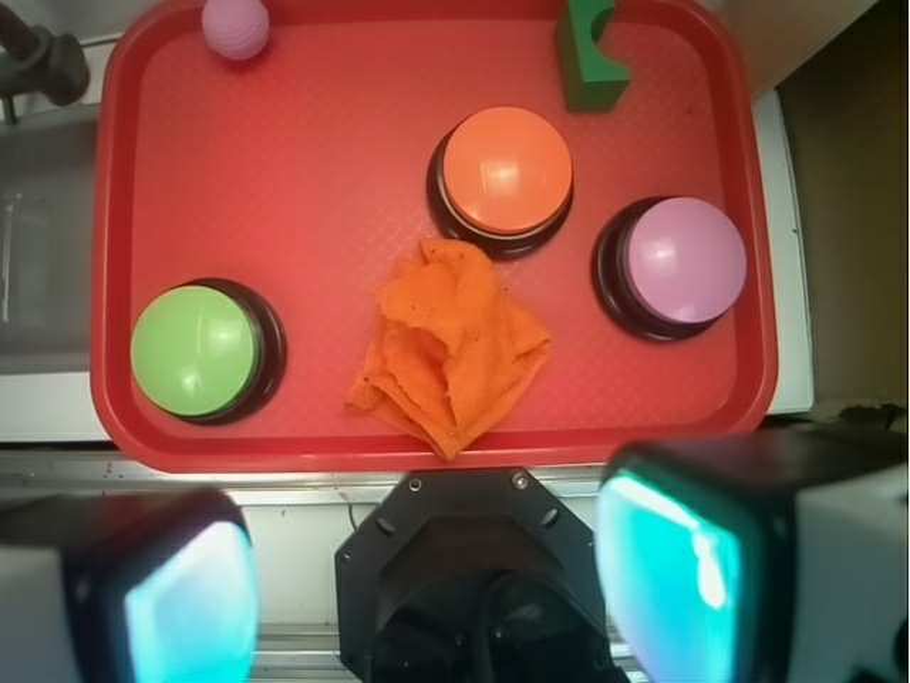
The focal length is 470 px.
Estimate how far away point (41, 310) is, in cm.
27.6
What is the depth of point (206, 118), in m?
0.285
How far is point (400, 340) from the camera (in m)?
0.242
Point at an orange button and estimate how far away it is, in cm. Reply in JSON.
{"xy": [506, 171], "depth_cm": 24.9}
